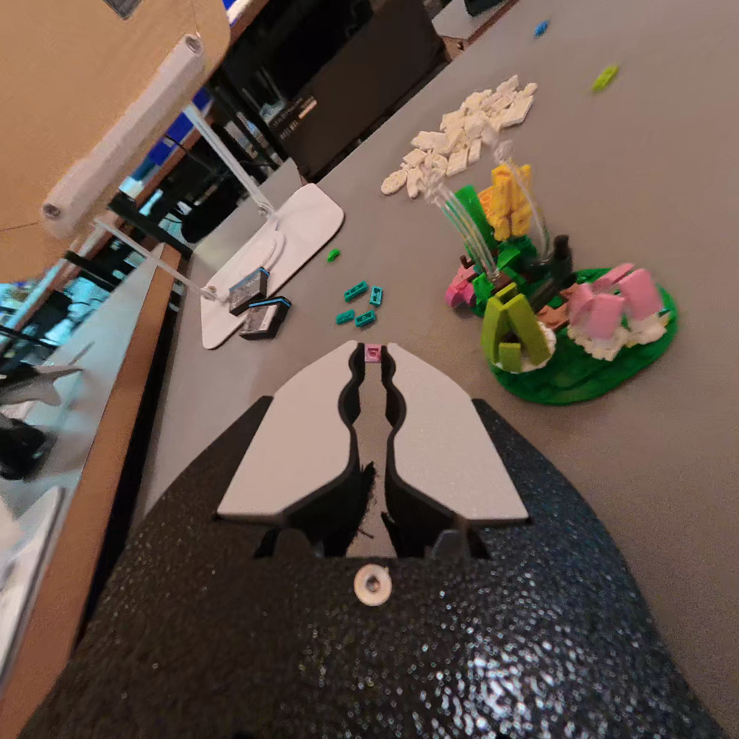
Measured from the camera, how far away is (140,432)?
373 mm

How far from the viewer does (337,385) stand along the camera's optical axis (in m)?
0.10

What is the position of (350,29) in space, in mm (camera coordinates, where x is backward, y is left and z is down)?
(-1201, 75, -1315)

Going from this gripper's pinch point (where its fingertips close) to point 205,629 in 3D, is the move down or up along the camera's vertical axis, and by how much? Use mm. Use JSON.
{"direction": "down", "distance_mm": 47}

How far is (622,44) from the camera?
222 mm

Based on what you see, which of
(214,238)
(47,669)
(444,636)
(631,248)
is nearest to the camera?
(444,636)

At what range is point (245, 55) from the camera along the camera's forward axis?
1.20 meters

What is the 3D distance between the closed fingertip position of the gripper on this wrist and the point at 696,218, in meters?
0.17

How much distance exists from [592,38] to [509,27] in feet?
0.41

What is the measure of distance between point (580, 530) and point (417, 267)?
206mm

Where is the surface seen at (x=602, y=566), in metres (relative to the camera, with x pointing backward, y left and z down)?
(-0.056, -0.042, 0.035)

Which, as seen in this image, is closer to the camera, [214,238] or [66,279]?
[214,238]

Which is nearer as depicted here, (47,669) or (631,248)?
(631,248)

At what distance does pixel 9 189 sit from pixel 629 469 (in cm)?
42.4

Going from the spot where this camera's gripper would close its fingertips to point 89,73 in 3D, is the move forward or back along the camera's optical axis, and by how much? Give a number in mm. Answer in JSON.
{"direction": "forward", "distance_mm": 108}

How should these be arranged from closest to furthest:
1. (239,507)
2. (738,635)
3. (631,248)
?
1. (239,507)
2. (738,635)
3. (631,248)

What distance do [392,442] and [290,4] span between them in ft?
5.81

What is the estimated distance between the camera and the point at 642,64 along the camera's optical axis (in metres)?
0.20

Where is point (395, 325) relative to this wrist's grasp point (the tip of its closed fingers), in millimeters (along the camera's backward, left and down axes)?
(-78, -18, -22)

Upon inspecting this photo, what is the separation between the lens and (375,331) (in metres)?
0.23

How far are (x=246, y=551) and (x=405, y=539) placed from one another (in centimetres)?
11.4

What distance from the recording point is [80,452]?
1.007ft

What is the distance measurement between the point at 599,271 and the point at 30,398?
2.021 ft

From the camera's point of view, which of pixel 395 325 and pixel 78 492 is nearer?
pixel 395 325

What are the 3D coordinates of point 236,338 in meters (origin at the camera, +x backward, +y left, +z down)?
(-0.345, 0.148, -0.035)

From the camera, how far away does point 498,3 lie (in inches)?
14.13

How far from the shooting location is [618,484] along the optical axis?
119mm
